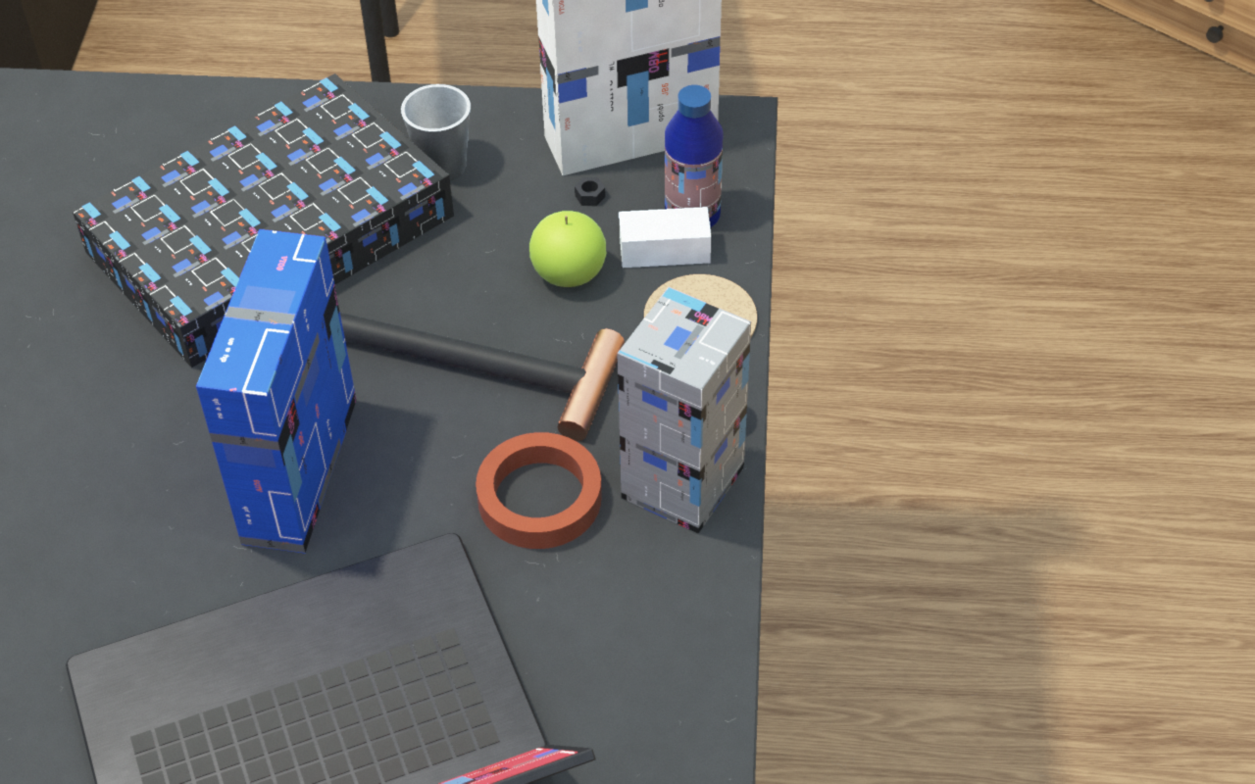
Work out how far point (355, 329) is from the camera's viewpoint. 1.77 metres
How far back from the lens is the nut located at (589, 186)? 1.90 metres
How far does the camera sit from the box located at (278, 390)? 1.51 metres
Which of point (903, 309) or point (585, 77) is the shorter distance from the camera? point (585, 77)
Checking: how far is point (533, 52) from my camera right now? 3.28 metres
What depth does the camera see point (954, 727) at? 2.45 metres
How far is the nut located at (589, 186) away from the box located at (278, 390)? 0.50 metres
